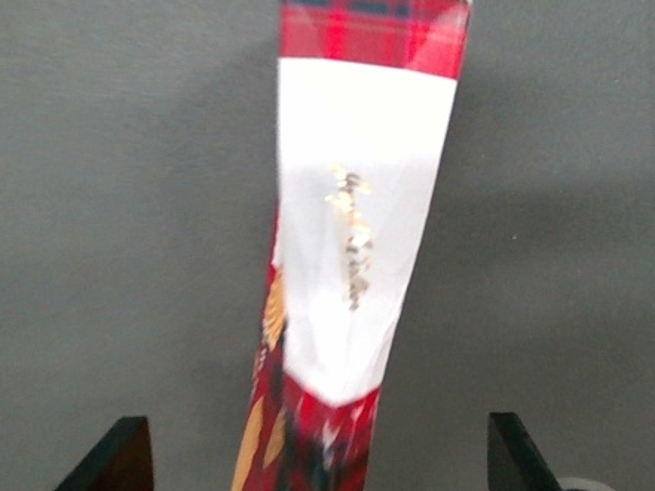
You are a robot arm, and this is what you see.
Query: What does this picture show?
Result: It shows a long red tartan and white packet-like item lying on a grey surface, seen from just above a gripper.
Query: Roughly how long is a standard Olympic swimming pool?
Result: 50 metres
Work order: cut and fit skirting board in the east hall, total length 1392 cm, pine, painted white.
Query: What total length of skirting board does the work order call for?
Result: 1392 cm
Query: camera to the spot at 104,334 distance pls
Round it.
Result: Around 24 cm.
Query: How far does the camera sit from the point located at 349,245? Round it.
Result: Around 12 cm.
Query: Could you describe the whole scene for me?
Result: A long, shiny item with red tartan patterning and a large white panel lies on a plain dark grey surface. Shiny gold marks run down the middle of the white panel, and golden-tan shapes show along its lower left side. Two dark gripper fingers poke in at the bottom of the view.
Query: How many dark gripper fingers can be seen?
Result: There are two gripper fingers.
